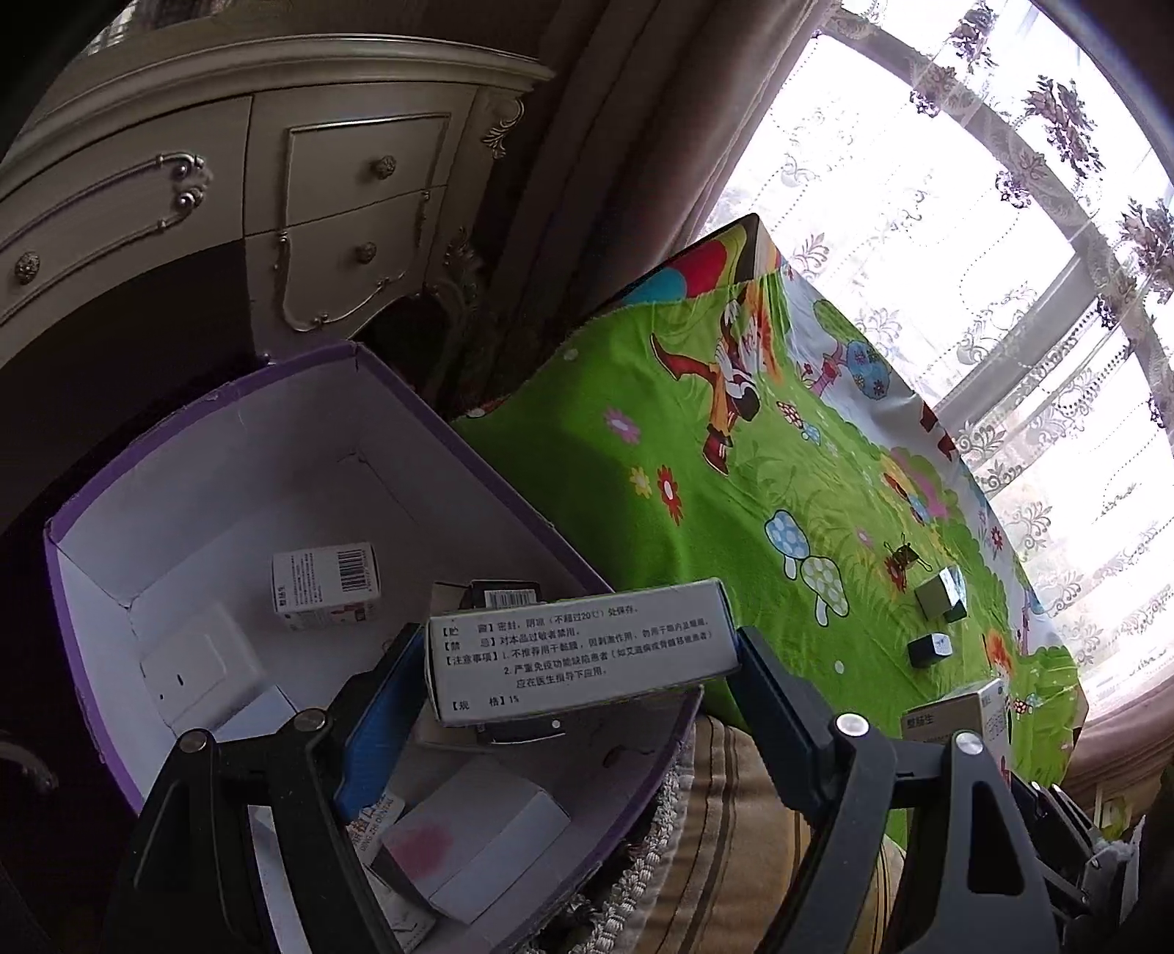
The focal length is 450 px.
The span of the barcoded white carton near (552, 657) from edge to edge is 1 inch.
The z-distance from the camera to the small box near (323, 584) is 9 inches.
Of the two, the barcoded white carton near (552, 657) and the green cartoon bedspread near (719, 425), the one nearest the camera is the barcoded white carton.
